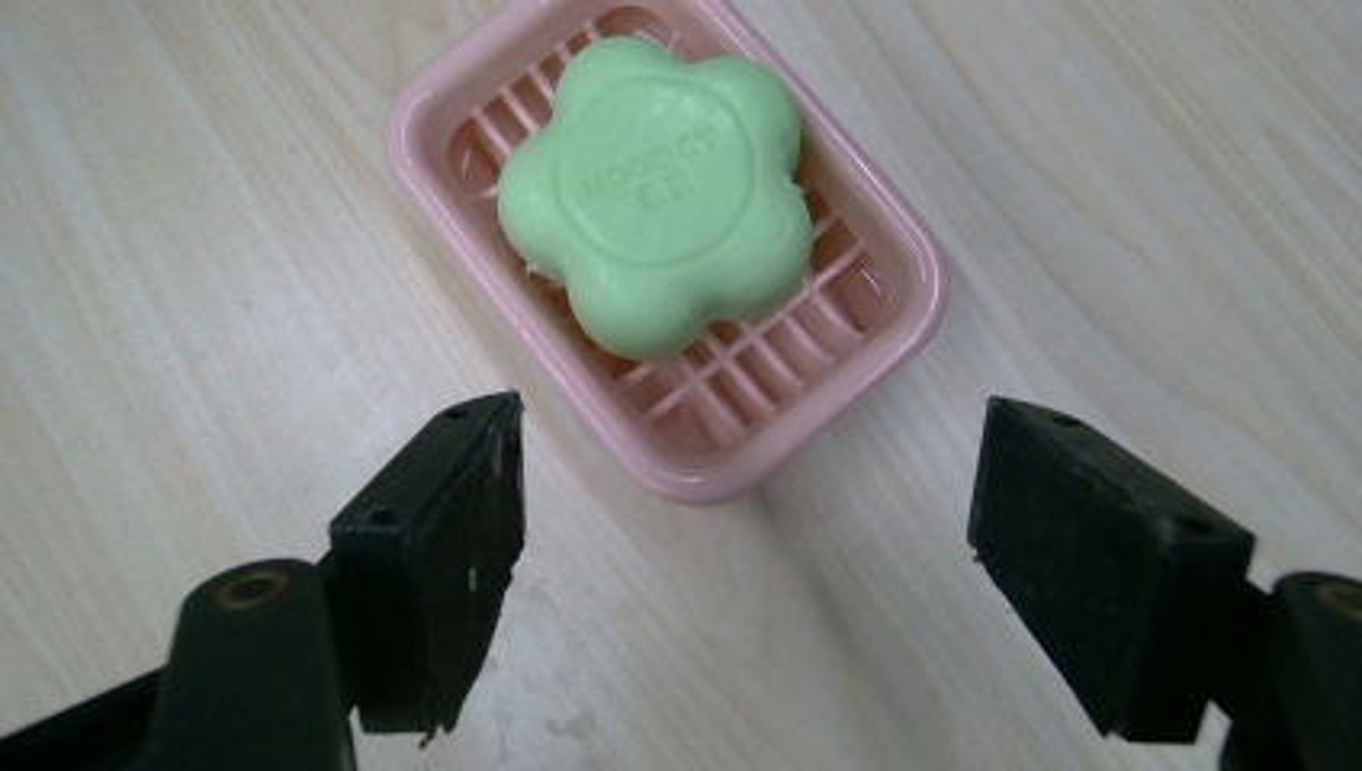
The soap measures 2.3 inches across.
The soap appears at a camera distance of 5.3 inches.
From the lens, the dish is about 5.9 inches away.
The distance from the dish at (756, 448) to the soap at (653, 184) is 2.3 inches.
